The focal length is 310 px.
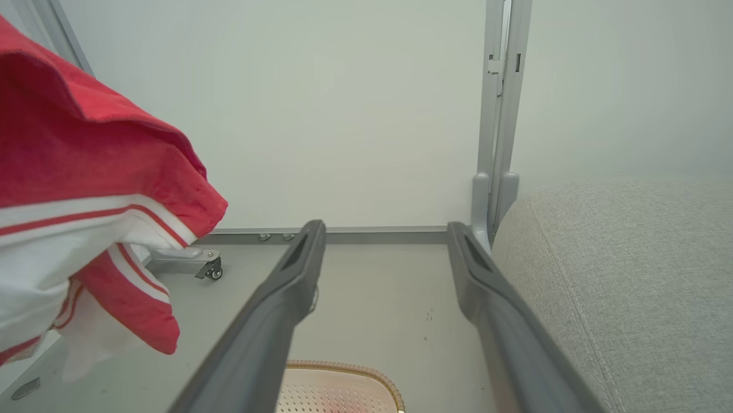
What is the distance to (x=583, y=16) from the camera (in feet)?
1.812

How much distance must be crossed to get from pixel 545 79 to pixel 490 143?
0.170 meters

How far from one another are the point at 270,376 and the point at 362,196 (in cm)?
77.8

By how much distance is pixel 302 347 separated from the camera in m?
0.675

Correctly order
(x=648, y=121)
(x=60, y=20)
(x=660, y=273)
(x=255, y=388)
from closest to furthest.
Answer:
1. (x=255, y=388)
2. (x=660, y=273)
3. (x=648, y=121)
4. (x=60, y=20)

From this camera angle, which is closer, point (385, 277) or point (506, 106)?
point (506, 106)

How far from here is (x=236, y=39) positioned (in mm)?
679

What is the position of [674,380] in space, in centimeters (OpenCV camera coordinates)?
(22.5, 12.7, 20.7)

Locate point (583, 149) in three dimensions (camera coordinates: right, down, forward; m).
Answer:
(0.497, -0.131, 0.679)

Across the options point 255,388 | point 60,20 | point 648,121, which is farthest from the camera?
point 60,20

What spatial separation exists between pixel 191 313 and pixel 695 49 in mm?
1273

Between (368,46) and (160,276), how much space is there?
0.907 meters

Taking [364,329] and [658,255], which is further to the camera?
[364,329]

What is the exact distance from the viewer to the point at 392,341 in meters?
0.655

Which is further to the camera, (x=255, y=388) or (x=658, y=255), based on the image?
(x=658, y=255)

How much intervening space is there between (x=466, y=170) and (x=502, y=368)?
73.6 cm

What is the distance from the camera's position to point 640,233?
1.073 ft

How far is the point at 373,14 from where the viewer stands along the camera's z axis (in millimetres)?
613

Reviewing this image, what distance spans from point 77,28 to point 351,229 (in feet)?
2.784

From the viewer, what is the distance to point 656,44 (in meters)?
0.550

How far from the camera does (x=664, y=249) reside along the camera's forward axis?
299 millimetres

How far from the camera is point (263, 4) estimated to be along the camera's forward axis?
0.633 metres

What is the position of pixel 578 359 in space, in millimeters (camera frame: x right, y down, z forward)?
(189, 136, 263)
